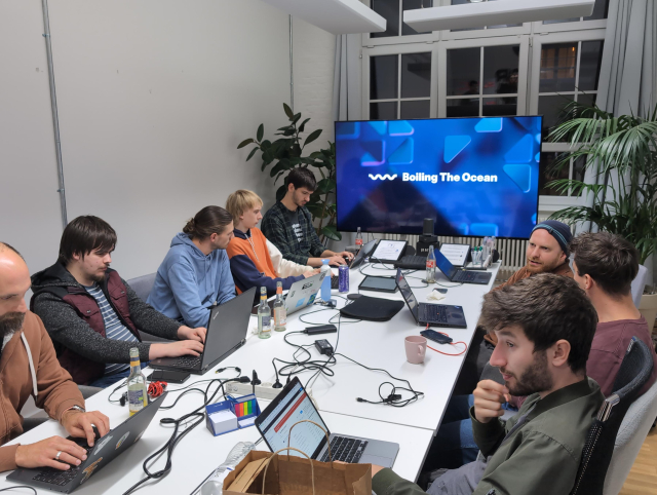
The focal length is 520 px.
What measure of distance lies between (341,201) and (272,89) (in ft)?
5.61

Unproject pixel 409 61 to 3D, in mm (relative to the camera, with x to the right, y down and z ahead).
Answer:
(870, -2012, 5598)

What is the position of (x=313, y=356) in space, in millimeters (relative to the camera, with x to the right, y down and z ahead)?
(-62, 454, 2154)

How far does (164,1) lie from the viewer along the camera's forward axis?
3.97 m

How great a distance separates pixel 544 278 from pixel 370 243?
2.77 metres

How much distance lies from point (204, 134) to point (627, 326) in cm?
372

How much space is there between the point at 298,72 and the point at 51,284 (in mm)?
4418

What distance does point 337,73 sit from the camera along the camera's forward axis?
5.59 metres

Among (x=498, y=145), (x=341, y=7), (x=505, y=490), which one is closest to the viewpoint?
(x=505, y=490)

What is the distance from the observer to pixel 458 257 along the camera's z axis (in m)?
3.87

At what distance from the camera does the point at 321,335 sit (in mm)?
2414

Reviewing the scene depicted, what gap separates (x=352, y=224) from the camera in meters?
4.63

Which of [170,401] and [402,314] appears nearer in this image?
[170,401]

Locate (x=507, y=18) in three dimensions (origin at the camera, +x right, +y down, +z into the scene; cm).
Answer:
(125, -159, 361)

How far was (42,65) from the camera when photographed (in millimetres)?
3080

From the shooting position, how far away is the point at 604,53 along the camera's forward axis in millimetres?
4707

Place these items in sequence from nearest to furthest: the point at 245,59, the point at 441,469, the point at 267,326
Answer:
the point at 441,469
the point at 267,326
the point at 245,59

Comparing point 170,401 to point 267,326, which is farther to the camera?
point 267,326

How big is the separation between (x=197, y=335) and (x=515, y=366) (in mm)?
1436

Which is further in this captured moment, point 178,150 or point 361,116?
point 361,116

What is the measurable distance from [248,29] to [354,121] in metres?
1.59

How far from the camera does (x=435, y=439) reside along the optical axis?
75.4 inches

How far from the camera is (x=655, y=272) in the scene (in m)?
4.77
